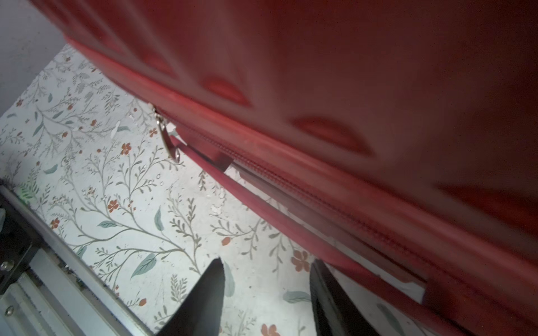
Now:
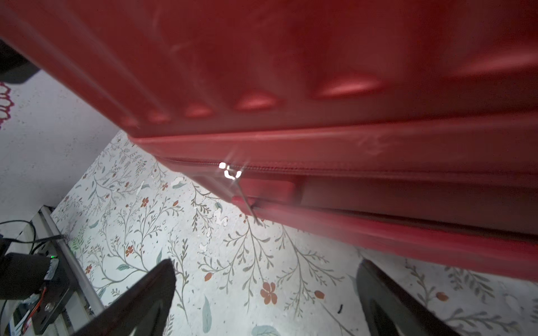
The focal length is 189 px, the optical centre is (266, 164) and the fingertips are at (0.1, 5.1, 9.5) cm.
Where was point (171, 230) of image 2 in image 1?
[170, 187]
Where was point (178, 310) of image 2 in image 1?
[192, 274]
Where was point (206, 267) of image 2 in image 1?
[222, 231]
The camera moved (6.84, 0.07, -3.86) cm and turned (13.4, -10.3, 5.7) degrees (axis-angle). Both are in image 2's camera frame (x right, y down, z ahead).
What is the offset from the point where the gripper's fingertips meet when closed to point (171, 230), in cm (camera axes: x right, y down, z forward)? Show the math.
In image 1: (170, 187)
Lens distortion: small
Without the rotation = (170, 187) rotated by (-13.4, 10.3, -5.7) degrees = (210, 239)
Shift in x = 210 - 171 = 39 px
Pixels from centre = 210 - 266 = -56 px
Depth = (focal length * move right - pixels from centre * move ahead) / shift = (189 * 6.84 - (-56) * (-3.86)) / 39 = (1292.76 - 216.16) / 39 = 1076.6 / 39 = 27.6 cm
Right of the camera ≈ -13.9 cm
Down from the camera ≈ 9.1 cm
From the fingertips = (right, down, depth) - fingertips = (-13.9, 9.1, 27.6) - (0.1, 5.1, 9.5) = (-14.0, 4.0, 18.1) cm
Between the fingers? no
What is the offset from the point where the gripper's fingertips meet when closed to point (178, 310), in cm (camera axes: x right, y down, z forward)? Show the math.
In image 1: (192, 274)
Lens distortion: small
Without the rotation = (192, 274) rotated by (-13.4, 10.3, -5.7) degrees = (234, 342)
Shift in x = 234 - 178 = 56 px
Pixels from centre = 234 - 266 = -32 px
Depth = (focal length * move right - pixels from centre * move ahead) / shift = (189 * 6.84 - (-32) * (-3.86)) / 56 = (1292.76 - 123.52) / 56 = 1169.24 / 56 = 20.9 cm
Right of the camera ≈ -9.7 cm
Down from the camera ≈ 15.2 cm
From the fingertips = (right, down, depth) - fingertips = (-9.7, 15.2, 20.9) - (0.1, 5.1, 9.5) = (-9.8, 10.1, 11.4) cm
Between the fingers? no
